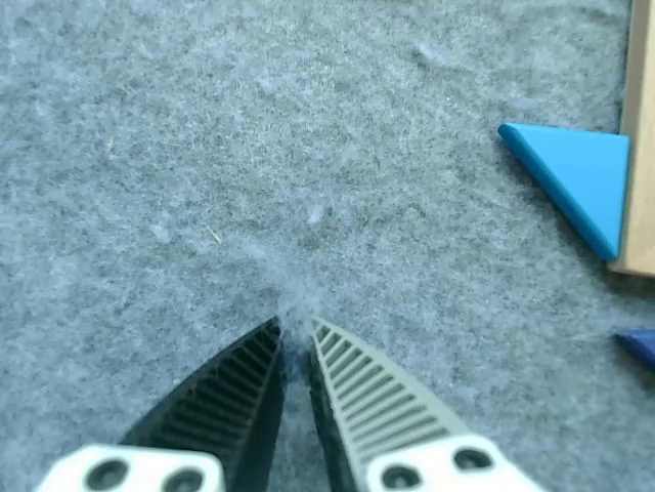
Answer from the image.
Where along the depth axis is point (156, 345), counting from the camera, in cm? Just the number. 12.9
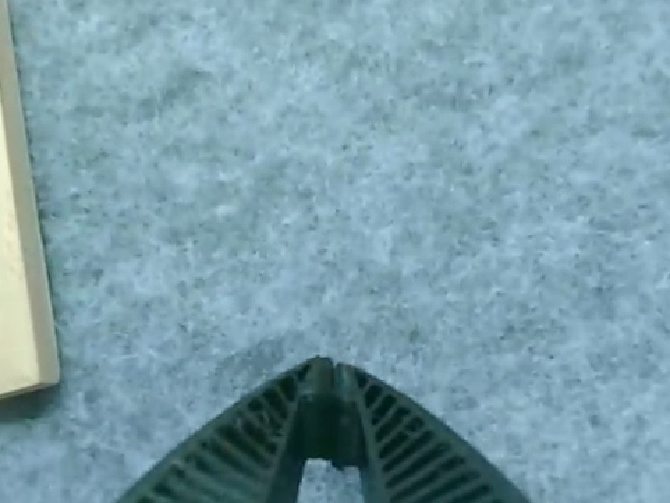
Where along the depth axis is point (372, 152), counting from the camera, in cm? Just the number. 14.7
